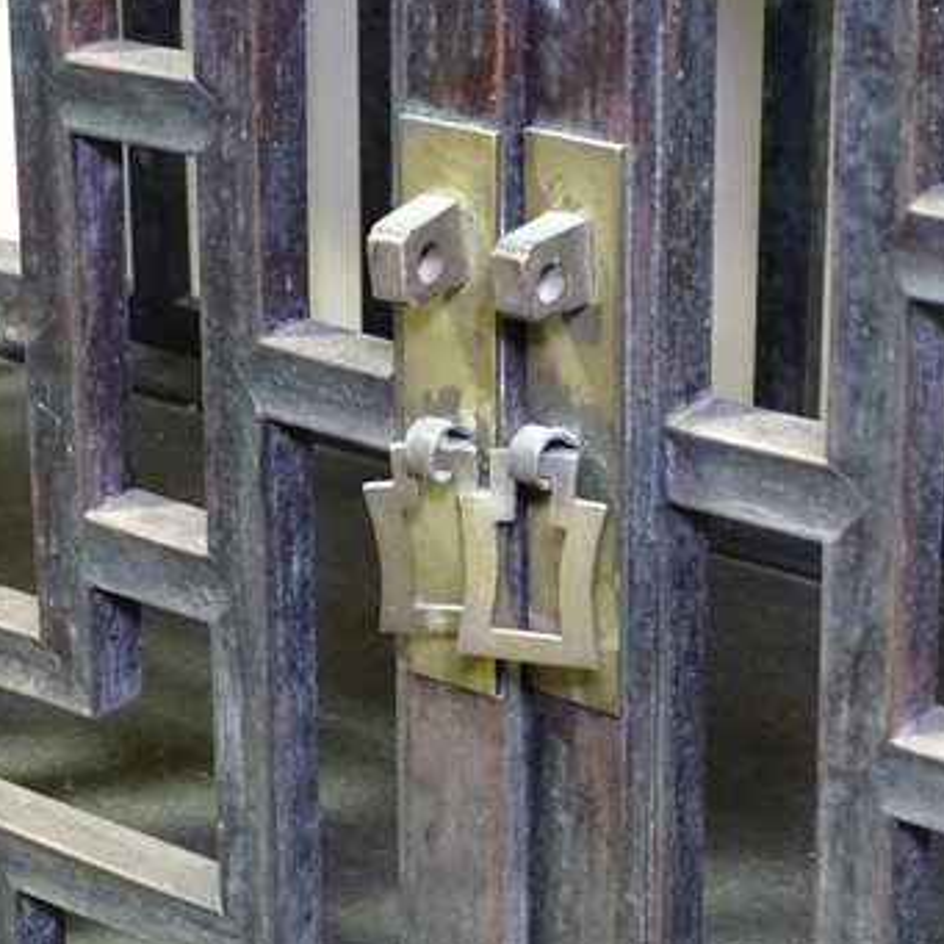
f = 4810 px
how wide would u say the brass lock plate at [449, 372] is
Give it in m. 0.019 metres
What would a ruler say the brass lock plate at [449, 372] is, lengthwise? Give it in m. 0.111 metres
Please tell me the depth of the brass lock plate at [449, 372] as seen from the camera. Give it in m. 0.959 metres
